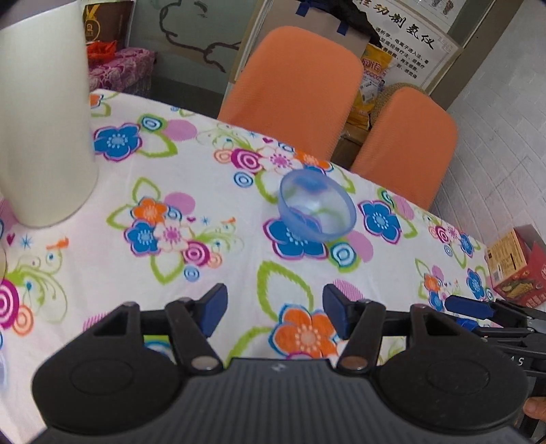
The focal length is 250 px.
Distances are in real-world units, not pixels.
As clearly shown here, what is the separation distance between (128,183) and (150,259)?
106 millimetres

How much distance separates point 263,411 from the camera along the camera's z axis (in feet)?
0.142

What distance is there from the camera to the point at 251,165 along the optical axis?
35.5 cm

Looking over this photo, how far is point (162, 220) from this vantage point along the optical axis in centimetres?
25.0

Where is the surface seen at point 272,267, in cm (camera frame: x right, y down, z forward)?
(-1.0, 4.4, 27.2)

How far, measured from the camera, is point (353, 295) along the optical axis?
0.947 ft

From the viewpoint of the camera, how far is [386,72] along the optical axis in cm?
102.0

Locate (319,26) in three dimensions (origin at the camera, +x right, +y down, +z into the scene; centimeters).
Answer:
(14.8, -78.9, 76.6)

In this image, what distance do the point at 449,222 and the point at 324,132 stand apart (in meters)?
0.669

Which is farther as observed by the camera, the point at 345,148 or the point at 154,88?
the point at 154,88

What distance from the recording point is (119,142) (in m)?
0.286

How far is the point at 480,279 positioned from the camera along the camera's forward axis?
0.436 metres

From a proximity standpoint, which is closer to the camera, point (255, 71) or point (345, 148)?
point (255, 71)

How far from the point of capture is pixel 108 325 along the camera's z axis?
71 millimetres

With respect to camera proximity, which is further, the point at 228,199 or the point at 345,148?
the point at 345,148

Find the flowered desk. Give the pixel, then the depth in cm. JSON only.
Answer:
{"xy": [236, 276], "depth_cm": 24.9}

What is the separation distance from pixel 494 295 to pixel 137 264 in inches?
27.26

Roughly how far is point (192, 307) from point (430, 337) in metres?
0.094
